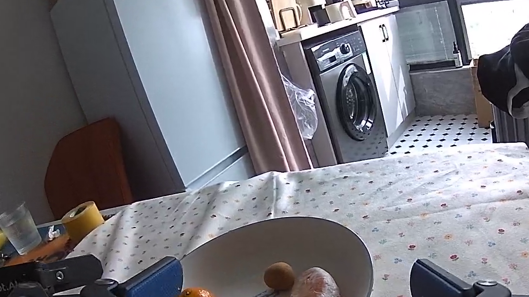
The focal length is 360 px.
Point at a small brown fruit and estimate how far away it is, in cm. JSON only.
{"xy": [279, 275], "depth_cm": 31.2}
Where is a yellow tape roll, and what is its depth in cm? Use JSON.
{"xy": [83, 217], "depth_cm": 57.6}
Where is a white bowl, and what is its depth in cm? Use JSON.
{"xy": [285, 237], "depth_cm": 36.0}
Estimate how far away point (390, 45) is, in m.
2.40
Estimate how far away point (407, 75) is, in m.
2.65
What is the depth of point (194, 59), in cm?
116.4
